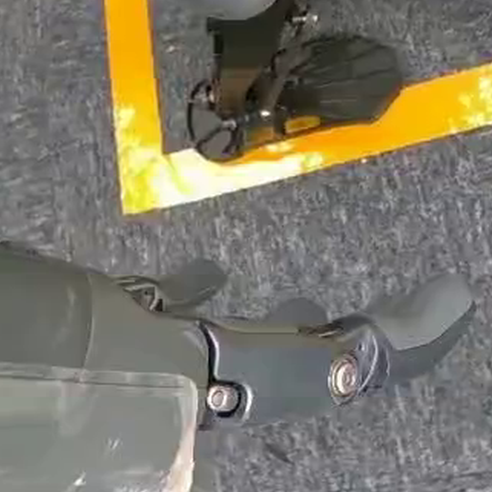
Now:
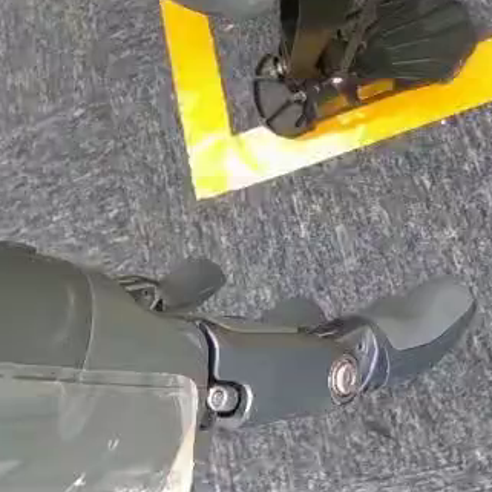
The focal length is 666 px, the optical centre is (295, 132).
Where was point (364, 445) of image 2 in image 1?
[261, 466]
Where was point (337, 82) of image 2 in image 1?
[265, 114]
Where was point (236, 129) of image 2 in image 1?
[167, 149]
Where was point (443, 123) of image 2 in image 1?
[364, 162]
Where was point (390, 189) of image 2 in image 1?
[308, 221]
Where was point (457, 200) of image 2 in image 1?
[370, 236]
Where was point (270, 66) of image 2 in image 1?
[203, 93]
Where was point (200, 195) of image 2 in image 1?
[126, 210]
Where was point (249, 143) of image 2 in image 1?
[178, 164]
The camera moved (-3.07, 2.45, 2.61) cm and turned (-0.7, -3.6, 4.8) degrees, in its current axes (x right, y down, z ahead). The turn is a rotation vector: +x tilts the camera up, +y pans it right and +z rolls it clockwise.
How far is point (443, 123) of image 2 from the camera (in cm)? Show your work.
In image 1: (364, 162)
Lens distortion: small
Corrected for the turn = (364, 162) rotated by (0.7, 3.6, -4.8) degrees = (408, 146)
Shift in x = 408 - 443 = -35 px
Pixels from centre = 408 - 295 = 113 px
Depth = (focal length * move right - pixels from centre * move ahead) / shift = (666 * (-3.07) - 113 * 2.61) / (-35) = (-2044.62 - 294.93) / (-35) = -2339.55 / (-35) = 66.8 cm
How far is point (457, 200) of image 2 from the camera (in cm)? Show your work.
In image 1: (370, 236)
Lens distortion: small
Corrected for the turn = (370, 236) rotated by (0.7, 3.6, -4.8) degrees = (421, 220)
Shift in x = 421 - 457 = -36 px
Pixels from centre = 421 - 295 = 126 px
Depth = (focal length * move right - pixels from centre * move ahead) / shift = (666 * (-3.07) - 126 * 2.61) / (-36) = (-2044.62 - 328.86) / (-36) = -2373.48 / (-36) = 65.9 cm
